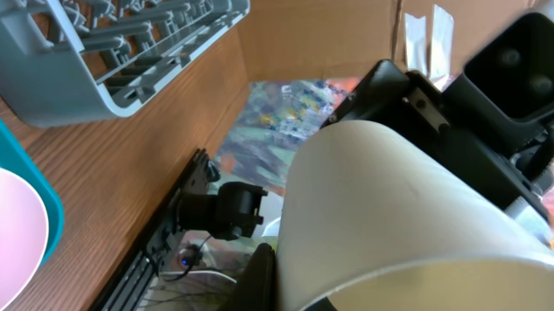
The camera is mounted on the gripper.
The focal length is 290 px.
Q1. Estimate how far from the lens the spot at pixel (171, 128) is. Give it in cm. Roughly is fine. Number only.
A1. 51

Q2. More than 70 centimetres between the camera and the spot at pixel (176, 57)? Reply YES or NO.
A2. NO.

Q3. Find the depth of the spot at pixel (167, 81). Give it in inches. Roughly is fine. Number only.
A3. 13

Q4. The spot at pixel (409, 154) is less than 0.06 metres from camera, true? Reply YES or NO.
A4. NO.

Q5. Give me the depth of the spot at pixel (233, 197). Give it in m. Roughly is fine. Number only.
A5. 0.43

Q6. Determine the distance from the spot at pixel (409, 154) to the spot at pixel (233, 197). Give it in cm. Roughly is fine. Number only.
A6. 36

